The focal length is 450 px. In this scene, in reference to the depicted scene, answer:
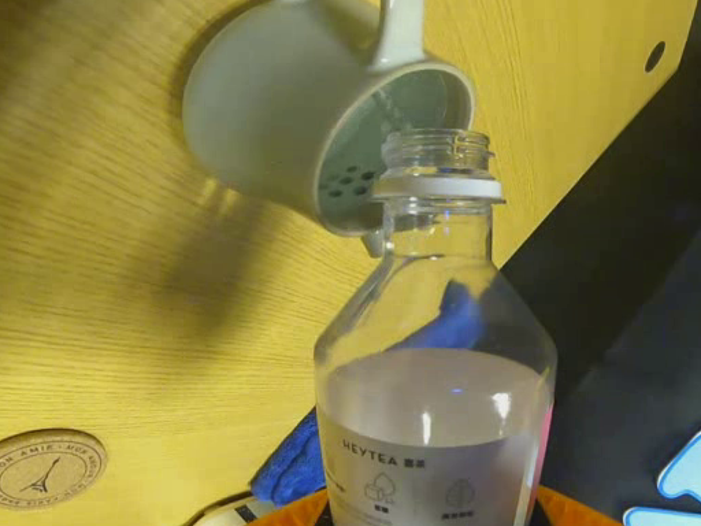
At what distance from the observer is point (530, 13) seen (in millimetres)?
237

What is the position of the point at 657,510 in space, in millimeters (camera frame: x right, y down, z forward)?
(348, 326, 334)

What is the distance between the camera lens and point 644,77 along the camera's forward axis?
0.395 m

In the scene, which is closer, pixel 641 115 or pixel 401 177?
pixel 401 177

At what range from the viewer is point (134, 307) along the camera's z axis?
0.643 ft

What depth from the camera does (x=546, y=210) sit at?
487 millimetres

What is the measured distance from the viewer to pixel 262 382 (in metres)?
0.316

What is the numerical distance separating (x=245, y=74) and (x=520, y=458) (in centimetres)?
13.4

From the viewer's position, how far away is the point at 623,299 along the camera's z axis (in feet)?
1.423

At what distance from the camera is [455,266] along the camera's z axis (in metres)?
0.095

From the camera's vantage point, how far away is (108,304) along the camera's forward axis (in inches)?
7.21

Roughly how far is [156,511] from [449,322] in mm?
401

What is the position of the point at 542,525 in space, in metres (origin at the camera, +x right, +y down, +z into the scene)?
(0.053, 0.086, 0.095)

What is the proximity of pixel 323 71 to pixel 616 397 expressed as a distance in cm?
48.7

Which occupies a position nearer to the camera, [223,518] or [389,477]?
[389,477]

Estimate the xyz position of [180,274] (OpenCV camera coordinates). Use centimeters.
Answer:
(-8.5, 0.5, 20.5)

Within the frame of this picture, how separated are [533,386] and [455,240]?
0.041 meters

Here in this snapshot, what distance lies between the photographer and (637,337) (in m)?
0.414

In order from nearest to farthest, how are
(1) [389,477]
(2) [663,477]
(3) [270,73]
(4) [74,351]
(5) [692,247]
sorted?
(1) [389,477] < (3) [270,73] < (4) [74,351] < (2) [663,477] < (5) [692,247]

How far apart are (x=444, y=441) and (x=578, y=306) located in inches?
17.75

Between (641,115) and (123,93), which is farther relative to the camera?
(641,115)

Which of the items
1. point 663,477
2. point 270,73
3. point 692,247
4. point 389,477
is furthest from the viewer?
point 692,247

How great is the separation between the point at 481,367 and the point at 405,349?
16 millimetres
